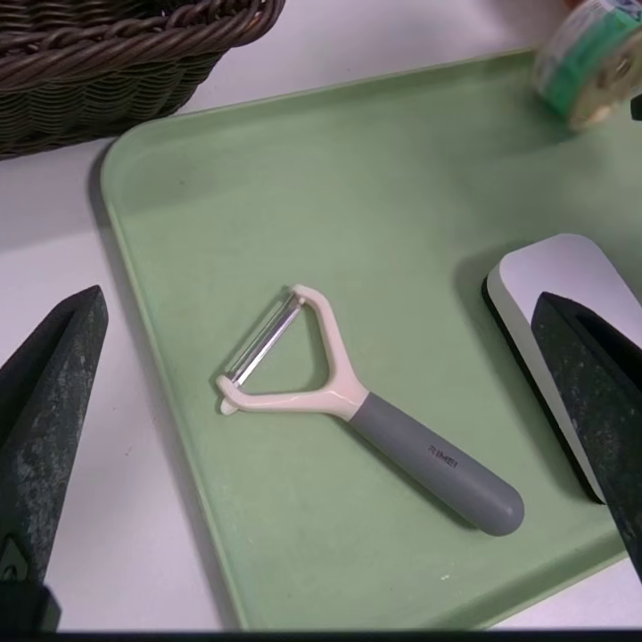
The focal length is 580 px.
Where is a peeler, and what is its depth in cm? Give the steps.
Location: (449, 473)
Endpoints: (254, 338), (493, 534)
Span in pixels = √((493 - 254)² + (534 - 338)²) = 309 px
Actual span ≈ 13.5 cm
Depth = focal length · actual span / span in pixels = 580 · 13.5 / 309 = 25.3 cm
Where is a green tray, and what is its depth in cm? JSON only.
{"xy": [358, 190], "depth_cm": 30.4}
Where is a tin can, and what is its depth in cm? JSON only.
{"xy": [596, 59], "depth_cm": 30.1}
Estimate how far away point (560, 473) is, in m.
0.273
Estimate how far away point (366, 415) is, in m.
0.251
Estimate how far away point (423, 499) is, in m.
0.258
